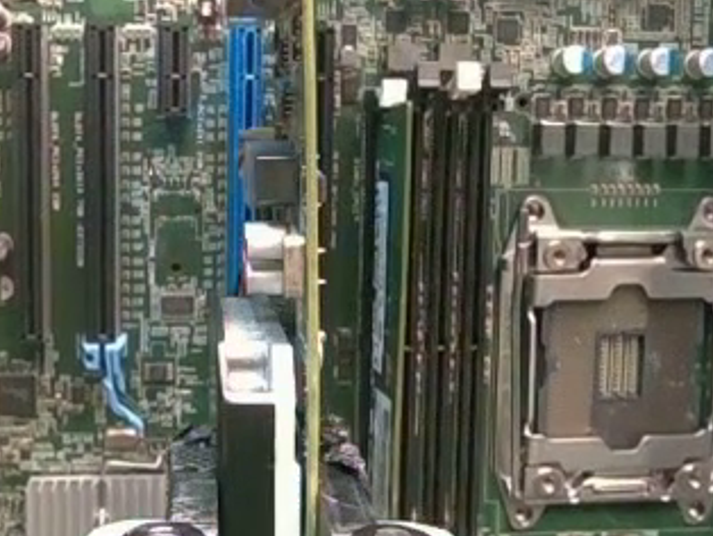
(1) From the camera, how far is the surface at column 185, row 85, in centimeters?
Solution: Around 24.4 centimeters
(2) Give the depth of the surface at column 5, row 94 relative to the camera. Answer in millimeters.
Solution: Around 241 millimeters
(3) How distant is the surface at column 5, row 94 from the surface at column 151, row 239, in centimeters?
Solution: Around 5.9 centimeters
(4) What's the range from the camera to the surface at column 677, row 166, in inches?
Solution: Around 11.2 inches
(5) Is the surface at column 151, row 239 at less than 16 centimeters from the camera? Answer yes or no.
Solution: No
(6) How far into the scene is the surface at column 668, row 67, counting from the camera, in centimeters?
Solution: Around 27.8 centimeters
